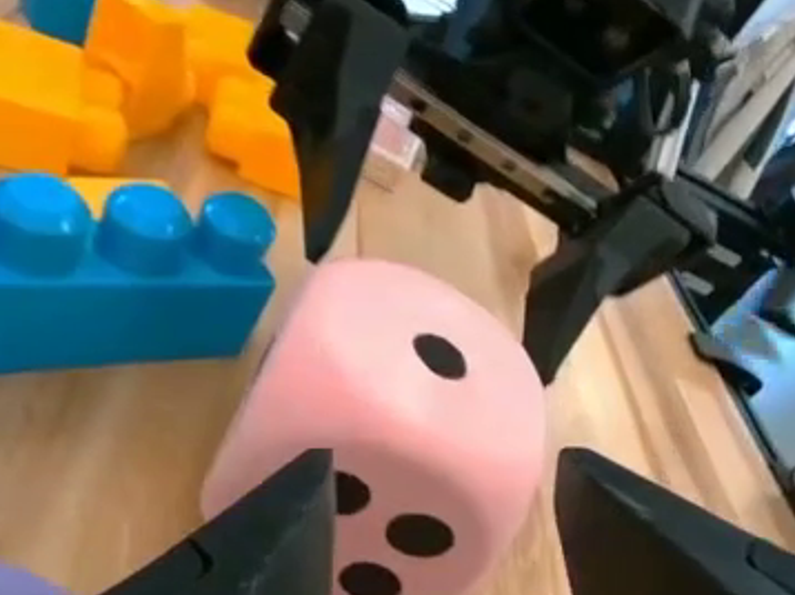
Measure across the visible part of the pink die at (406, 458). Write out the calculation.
Actual span ≈ 7.5 cm
Edges: (256, 377), (520, 519)
Span in pixels = √((520 - 256)² + (519 - 377)²) = 300 px
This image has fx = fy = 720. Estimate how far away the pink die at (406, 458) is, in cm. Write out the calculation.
Distance = focal length × actual span / span in pixels = 720 × 7.5 / 300 = 18.0 cm
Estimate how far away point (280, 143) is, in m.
0.358
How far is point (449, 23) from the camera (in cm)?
26.2
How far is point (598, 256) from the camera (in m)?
0.253
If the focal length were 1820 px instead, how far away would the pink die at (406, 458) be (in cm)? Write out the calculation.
Distance = focal length × actual span / span in pixels = 1820 × 7.5 / 300 = 45.5 cm
